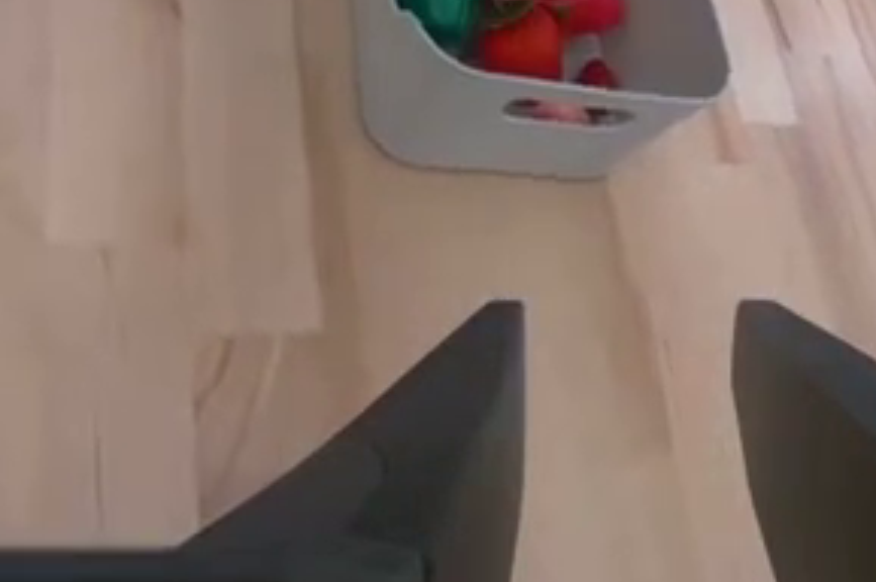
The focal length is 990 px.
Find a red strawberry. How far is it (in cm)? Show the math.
Location: (519, 50)
Endpoints: (477, 43), (562, 43)
Span in the image = 562 - 477 = 85 px
Physical span: about 3.7 cm
Depth = focal length * physical span / span in the image = 990 * 3.7 / 85 = 43.1 cm
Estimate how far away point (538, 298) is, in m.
0.407
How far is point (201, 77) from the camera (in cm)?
38.5
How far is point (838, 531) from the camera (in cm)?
7.9
